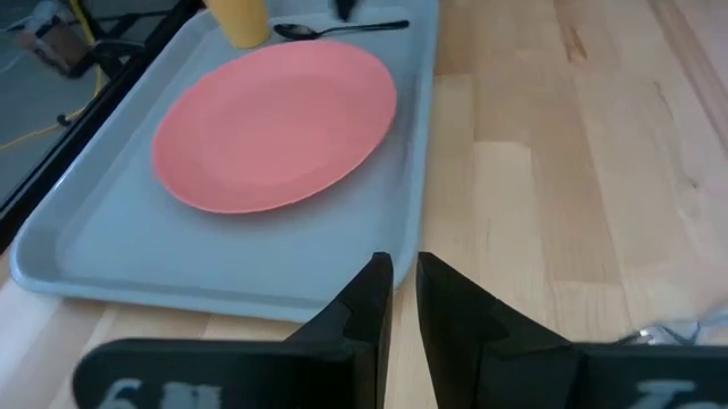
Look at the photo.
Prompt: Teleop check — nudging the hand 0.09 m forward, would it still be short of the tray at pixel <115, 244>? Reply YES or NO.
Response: YES

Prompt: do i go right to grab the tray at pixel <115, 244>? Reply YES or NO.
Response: NO

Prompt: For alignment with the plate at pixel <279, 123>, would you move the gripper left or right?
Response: left

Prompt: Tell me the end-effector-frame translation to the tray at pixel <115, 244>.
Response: 0.242 m to the left / 0.091 m down / 0.206 m forward

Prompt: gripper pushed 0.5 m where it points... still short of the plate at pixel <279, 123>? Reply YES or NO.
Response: NO

